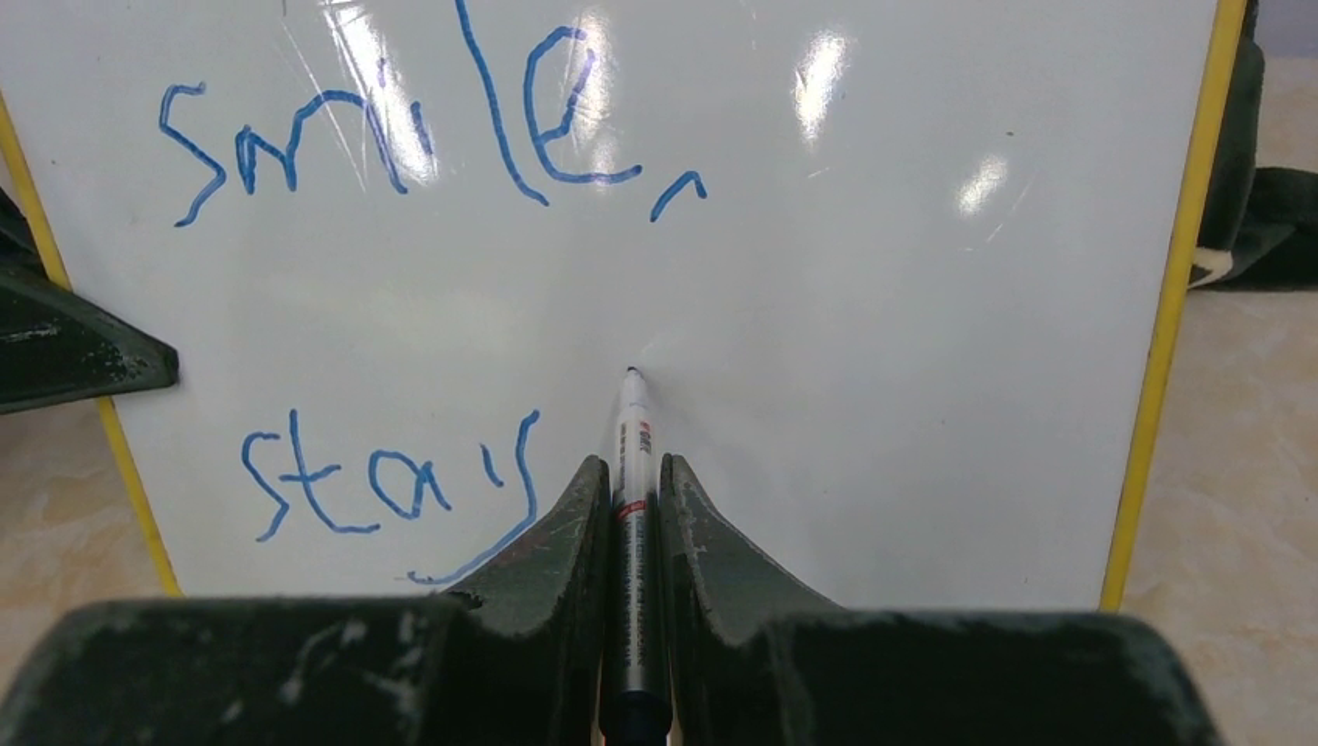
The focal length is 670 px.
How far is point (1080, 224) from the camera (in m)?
0.186
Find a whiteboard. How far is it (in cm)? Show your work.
Position in the image: (432, 209)
Endpoints: (100, 303), (1157, 303)
Size in pixels = 1157 − 100 = 1057 px
Actual size ≈ 33.5 cm
Depth = focal length × actual size / size in pixels = 670 × 33.5 / 1057 = 21.2 cm
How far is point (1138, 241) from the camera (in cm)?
18.5
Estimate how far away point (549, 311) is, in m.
0.213
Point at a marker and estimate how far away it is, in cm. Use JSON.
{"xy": [633, 690], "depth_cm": 8.5}
